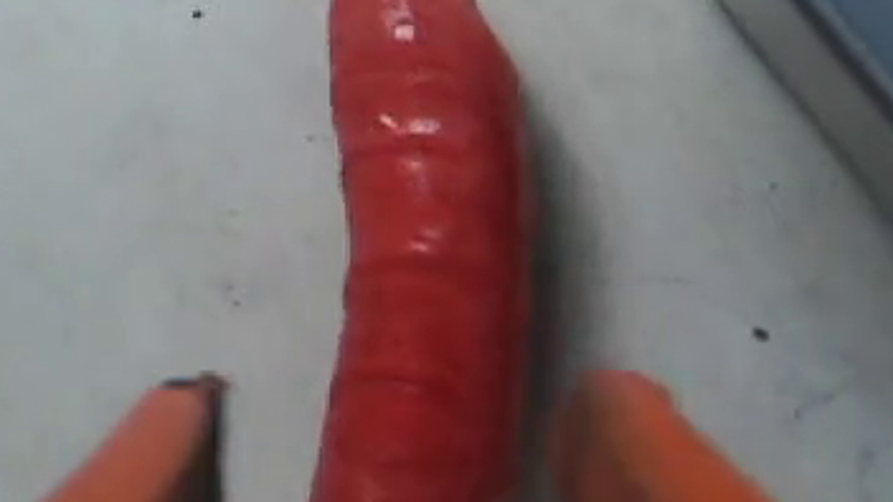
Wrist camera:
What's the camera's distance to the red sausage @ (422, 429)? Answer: Roughly 165 mm
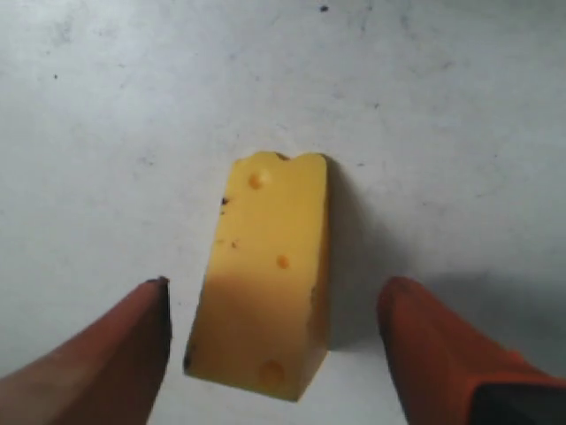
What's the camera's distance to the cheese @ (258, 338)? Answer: Roughly 112 mm
